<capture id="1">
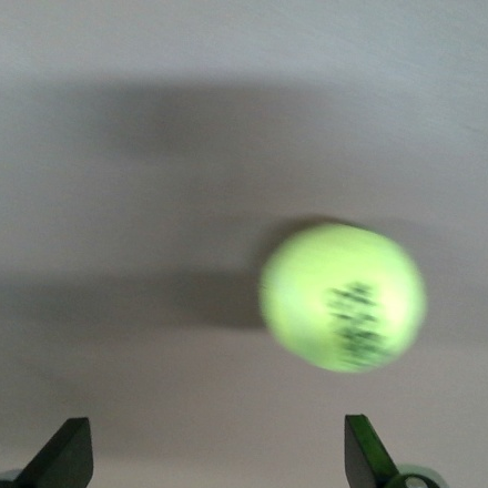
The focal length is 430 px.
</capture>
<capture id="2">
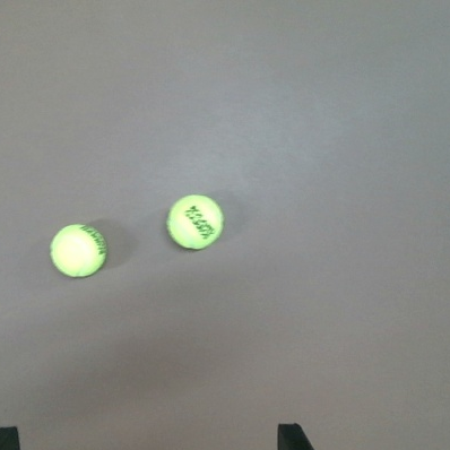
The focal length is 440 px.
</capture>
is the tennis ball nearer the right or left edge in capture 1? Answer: Right
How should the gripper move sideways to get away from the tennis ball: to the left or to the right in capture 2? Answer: Right
